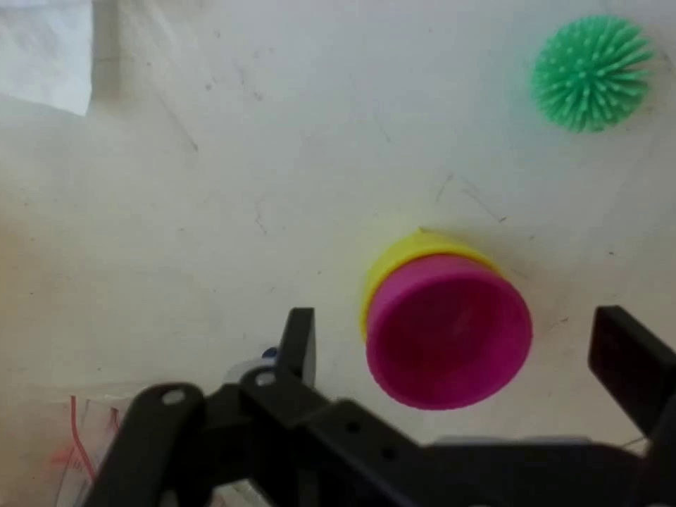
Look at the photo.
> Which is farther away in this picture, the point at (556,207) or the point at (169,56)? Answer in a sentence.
I think the point at (556,207).
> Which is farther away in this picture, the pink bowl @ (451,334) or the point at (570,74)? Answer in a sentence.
I think the pink bowl @ (451,334).
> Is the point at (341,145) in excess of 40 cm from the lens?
no
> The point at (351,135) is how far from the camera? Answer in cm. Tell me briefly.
Depth: 19.9 cm.
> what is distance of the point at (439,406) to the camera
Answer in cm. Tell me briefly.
Close to 18.9 cm.
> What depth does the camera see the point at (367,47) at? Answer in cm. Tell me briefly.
18.6 cm.
